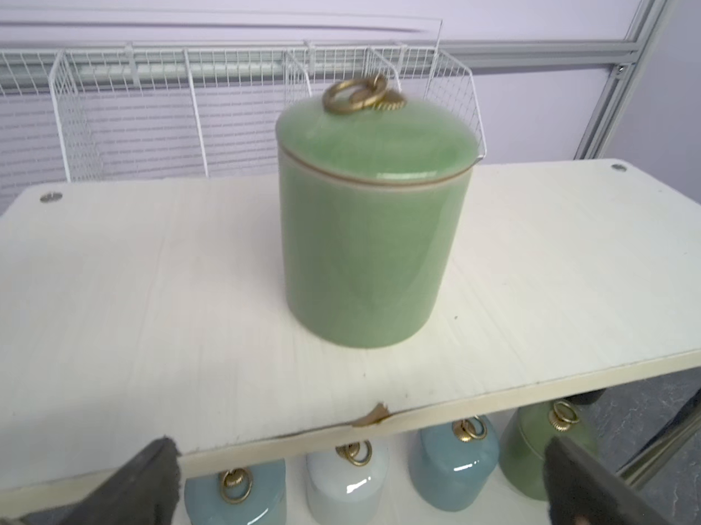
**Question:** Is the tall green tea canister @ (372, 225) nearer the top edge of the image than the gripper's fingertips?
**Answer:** Yes

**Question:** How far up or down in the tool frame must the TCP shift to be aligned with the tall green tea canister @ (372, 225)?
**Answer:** 3.6 cm up

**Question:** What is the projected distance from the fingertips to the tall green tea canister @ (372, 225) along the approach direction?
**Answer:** Around 5.7 cm

